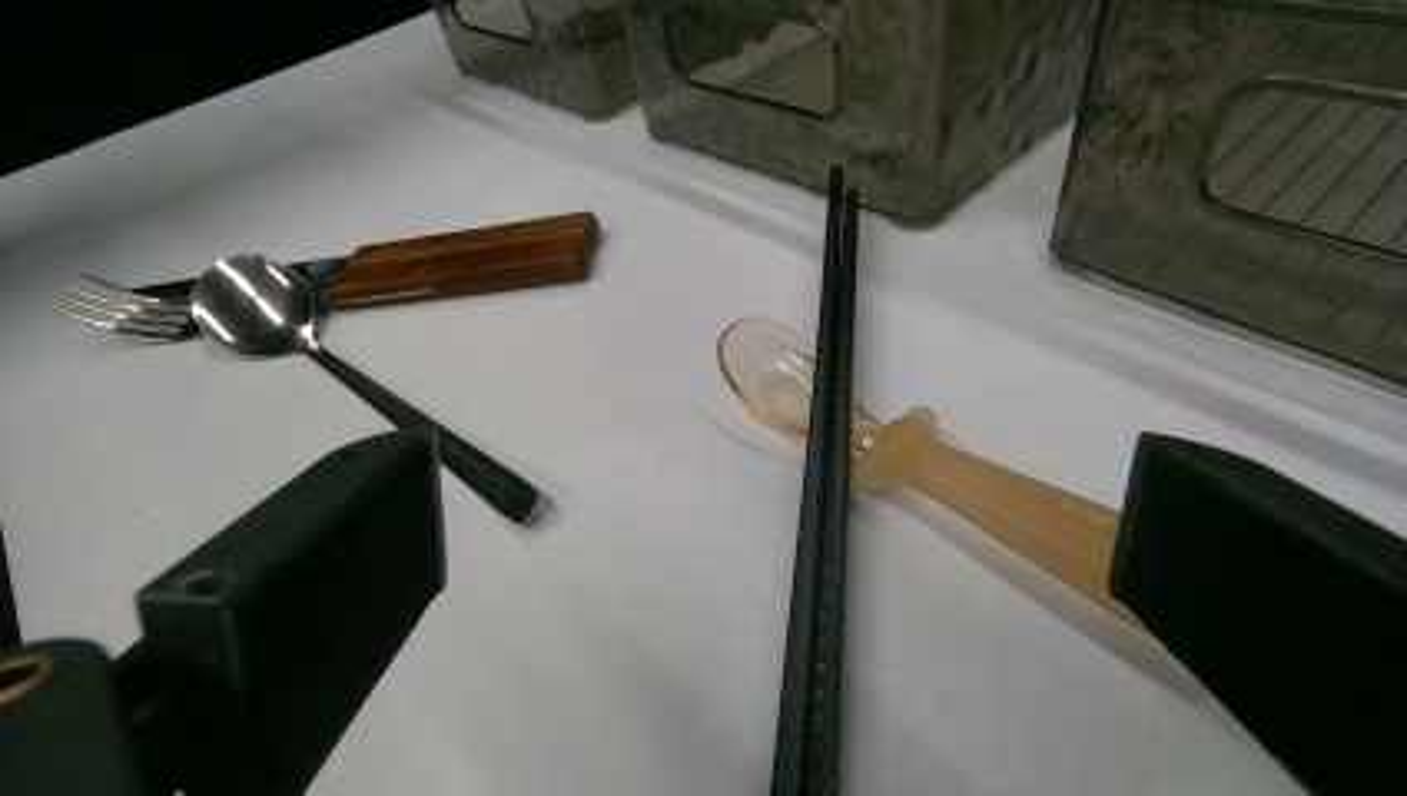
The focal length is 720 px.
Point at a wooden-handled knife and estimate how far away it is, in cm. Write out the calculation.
Position in the image: (466, 257)
Opposite edges: (310, 287), (595, 243)
Size in pixels = √((595 - 310)² + (287 - 243)²) = 288 px
Actual size ≈ 11.0 cm
Distance from the camera = focal length × actual size / size in pixels = 720 × 11.0 / 288 = 27.5 cm
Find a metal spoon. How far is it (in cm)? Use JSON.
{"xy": [257, 306], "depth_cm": 25.4}
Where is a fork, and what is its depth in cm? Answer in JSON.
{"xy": [117, 306], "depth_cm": 27.8}
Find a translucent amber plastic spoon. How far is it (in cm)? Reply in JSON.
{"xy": [930, 462], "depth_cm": 16.3}
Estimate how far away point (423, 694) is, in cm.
15.3
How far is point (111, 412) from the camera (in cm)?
24.9
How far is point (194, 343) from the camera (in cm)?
27.1
